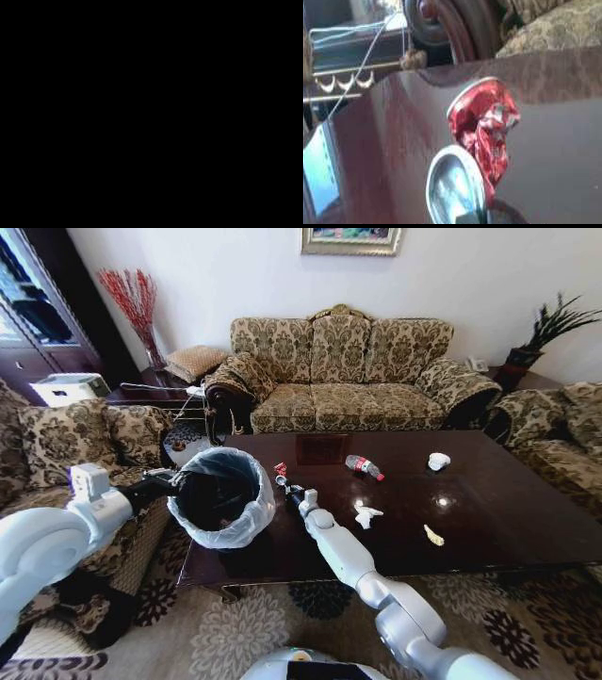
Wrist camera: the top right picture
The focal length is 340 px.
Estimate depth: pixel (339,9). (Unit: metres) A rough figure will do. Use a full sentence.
Seen from the camera, pixel (339,9) lies at a depth of 2.38 m.
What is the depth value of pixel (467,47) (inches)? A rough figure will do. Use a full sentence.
The range from the camera to pixel (467,47) is 45 in.
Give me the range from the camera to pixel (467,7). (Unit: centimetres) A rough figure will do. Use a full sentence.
Looking through the camera, pixel (467,7) is about 111 cm away.
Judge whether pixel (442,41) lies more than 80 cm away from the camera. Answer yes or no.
Yes
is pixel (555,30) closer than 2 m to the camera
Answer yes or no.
Yes
